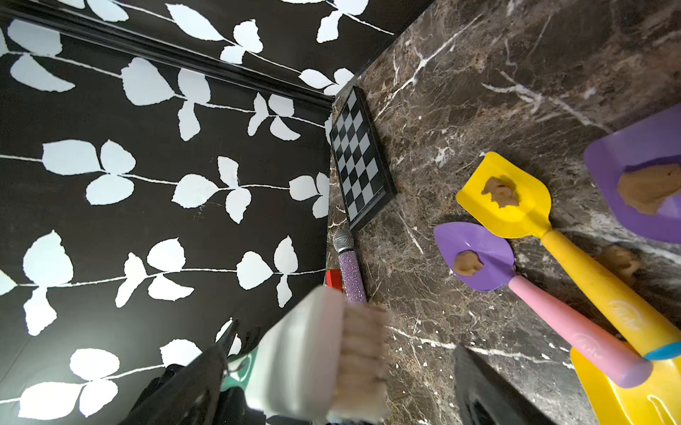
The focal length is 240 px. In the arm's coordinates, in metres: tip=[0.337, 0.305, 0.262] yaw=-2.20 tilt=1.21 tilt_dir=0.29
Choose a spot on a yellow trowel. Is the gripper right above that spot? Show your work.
Yellow trowel: pixel (613, 304)
Where the gripper would land: (591, 307)
Error right in the image ≈ 0.014 m
Error up in the image ≈ 0.004 m
Image right, in the arm's axes = (cos(yaw), sin(yaw)) = (cos(-2.20), sin(-2.20)) = (-0.589, -0.808)
Image up, in the arm's axes = (-sin(yaw), cos(yaw)) = (0.808, -0.589)
Move = error right × image right + error up × image up = 0.014 × (-0.589, -0.808) + 0.004 × (0.808, -0.589) = (-0.005, -0.014) m
Goal = tip + move = (0.337, 0.305) + (-0.005, -0.014) = (0.332, 0.291) m
Distance to move = √((-0.005)² + (-0.014)²) = 0.015 m
Lined up (within 0.02 m)? 0.015 < 0.02, so yes
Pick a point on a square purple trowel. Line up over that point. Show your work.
Square purple trowel: pixel (613, 157)
Where the gripper would land: (591, 307)
Error right in the image ≈ 0.021 m
Error up in the image ≈ 0.111 m
Image right, in the arm's axes = (cos(yaw), sin(yaw)) = (cos(-2.20), sin(-2.20)) = (-0.589, -0.808)
Image up, in the arm's axes = (-sin(yaw), cos(yaw)) = (0.808, -0.589)
Move = error right × image right + error up × image up = 0.021 × (-0.589, -0.808) + 0.111 × (0.808, -0.589) = (0.077, -0.082) m
Goal = tip + move = (0.337, 0.305) + (0.077, -0.082) = (0.414, 0.223) m
Distance to move = √(0.077² + (-0.082)²) = 0.112 m
Lined up already (within 0.02 m)? 0.112 ≥ 0.02, so no
